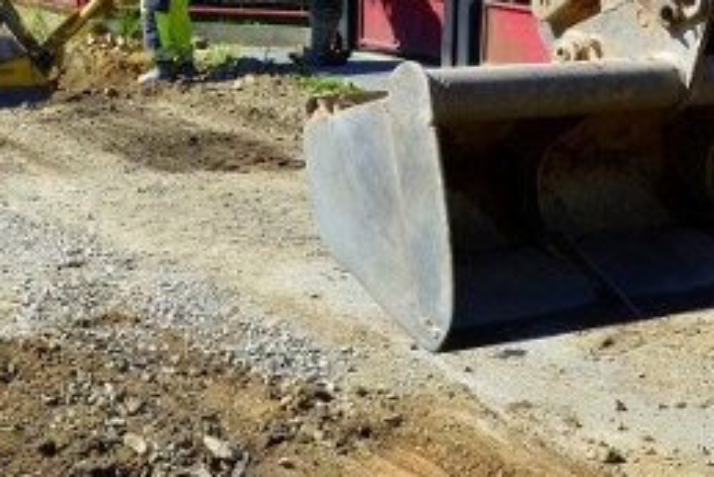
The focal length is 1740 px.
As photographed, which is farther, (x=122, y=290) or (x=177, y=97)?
(x=177, y=97)

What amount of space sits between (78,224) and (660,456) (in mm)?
3750

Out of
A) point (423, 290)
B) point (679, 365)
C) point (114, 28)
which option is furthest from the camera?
point (114, 28)

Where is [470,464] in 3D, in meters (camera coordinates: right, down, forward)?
(0.35, 0.72, 5.61)

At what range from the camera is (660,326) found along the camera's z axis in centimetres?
722

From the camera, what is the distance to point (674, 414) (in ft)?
20.4

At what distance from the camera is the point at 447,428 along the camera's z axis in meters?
5.94

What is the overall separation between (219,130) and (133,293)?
3871mm

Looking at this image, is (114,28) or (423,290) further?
(114,28)

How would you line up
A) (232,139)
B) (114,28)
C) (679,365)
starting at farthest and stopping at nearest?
(114,28) > (232,139) > (679,365)

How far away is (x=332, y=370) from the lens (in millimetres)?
6486

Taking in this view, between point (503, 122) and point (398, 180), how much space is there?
41cm

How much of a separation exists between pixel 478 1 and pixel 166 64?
2368 millimetres

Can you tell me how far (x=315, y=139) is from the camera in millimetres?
4955

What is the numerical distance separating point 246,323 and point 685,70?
8.59 feet

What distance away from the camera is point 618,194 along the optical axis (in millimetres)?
5263

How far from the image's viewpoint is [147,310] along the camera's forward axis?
7.11 meters

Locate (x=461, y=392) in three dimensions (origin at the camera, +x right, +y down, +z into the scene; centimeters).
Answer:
(37, 55, 632)

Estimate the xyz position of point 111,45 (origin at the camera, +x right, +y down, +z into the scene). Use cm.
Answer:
(-193, -152, 1359)

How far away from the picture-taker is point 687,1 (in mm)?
4850

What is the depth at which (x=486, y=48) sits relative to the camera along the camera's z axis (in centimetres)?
1300

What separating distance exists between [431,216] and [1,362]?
2443 millimetres

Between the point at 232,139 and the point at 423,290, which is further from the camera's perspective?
the point at 232,139
